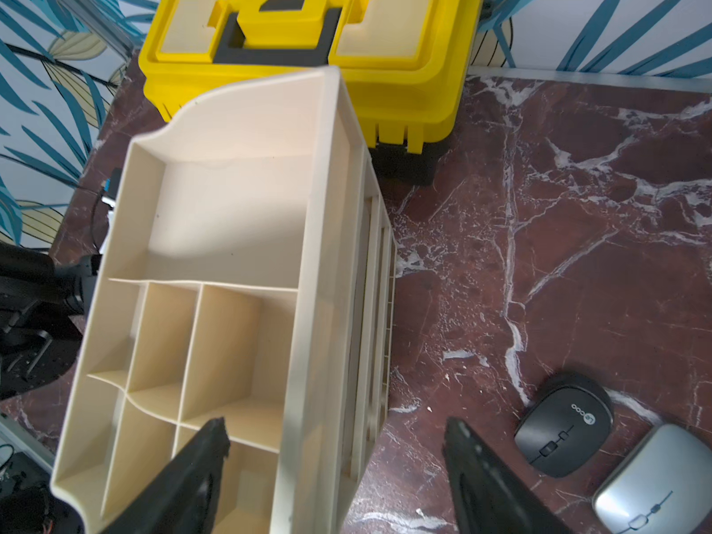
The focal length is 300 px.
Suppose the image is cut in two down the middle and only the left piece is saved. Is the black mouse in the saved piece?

No.

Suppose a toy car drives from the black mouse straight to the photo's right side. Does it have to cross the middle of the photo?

No.

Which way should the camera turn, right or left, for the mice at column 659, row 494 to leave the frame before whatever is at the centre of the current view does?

Left.

